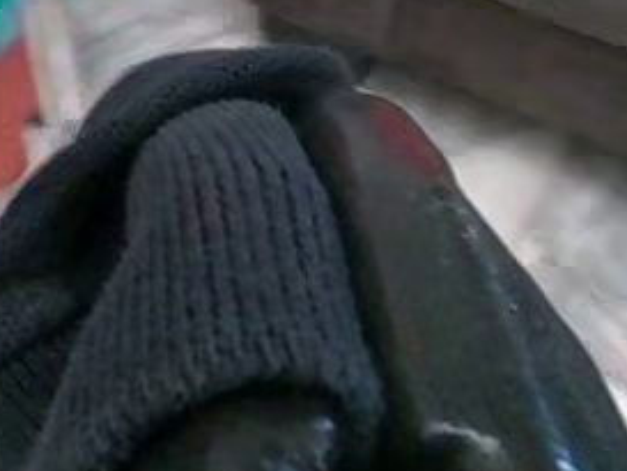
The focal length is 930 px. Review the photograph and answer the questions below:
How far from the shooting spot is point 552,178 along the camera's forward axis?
3.259 ft

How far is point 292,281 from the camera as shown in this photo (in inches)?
2.50

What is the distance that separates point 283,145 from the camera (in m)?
0.075

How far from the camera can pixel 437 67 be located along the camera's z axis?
0.935m

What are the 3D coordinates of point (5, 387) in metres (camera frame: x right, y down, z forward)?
(-0.030, 0.015, 0.090)

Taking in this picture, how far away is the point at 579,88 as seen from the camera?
864 mm

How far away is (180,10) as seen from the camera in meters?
1.120

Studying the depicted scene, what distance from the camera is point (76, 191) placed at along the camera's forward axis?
0.279 feet

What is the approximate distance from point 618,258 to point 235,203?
36.23 inches

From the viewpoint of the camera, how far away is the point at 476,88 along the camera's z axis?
0.928m

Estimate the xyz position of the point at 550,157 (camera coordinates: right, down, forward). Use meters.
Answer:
(0.237, -0.082, 1.008)

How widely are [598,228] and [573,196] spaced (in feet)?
0.139

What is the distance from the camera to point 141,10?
1117mm

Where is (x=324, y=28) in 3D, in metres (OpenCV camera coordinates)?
(0.011, -0.214, 0.971)
